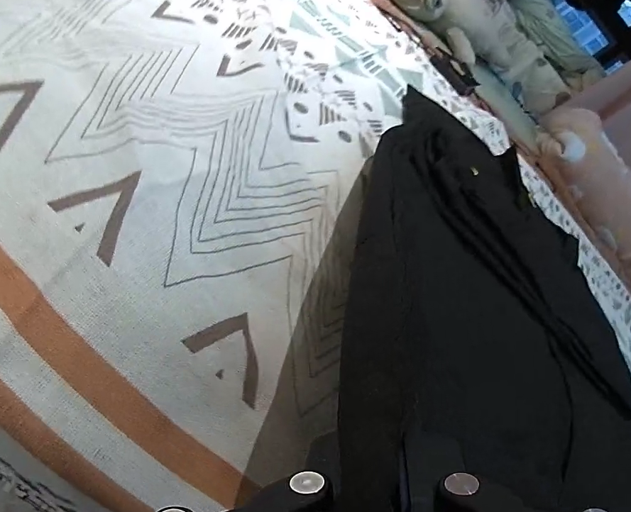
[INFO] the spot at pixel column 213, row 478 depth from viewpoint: 14 cm.
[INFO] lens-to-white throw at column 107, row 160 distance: 18 cm.
